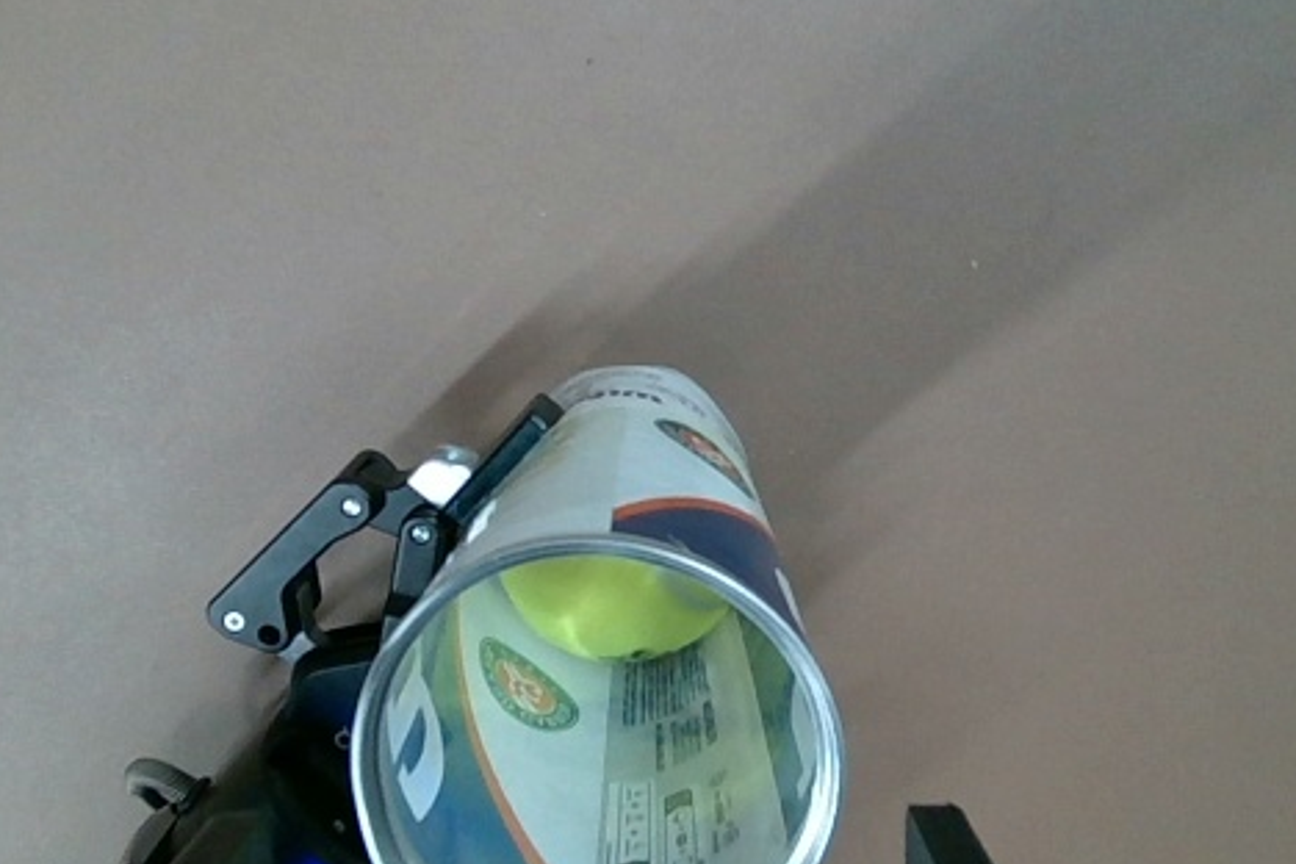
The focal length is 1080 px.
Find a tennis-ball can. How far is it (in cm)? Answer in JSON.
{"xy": [596, 751], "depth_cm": 22.6}
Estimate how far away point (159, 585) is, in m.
0.38
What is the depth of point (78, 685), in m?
0.39
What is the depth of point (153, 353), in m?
0.35
